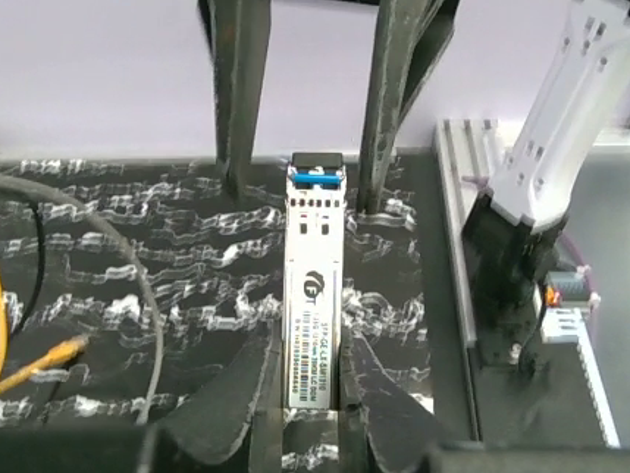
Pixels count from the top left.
Of the surface at (279, 279) and the surface at (71, 420), the one sitting further away is the surface at (279, 279).
Measured from the camera, the surface at (610, 369) is 58 cm away.
In terms of distance to the camera, between the surface at (162, 357) and the surface at (479, 166) the larger belongs to the surface at (479, 166).
The camera is separated from the surface at (176, 342) by 63 cm.
Relative to the camera, the surface at (80, 182) sits at a depth of 82 cm.
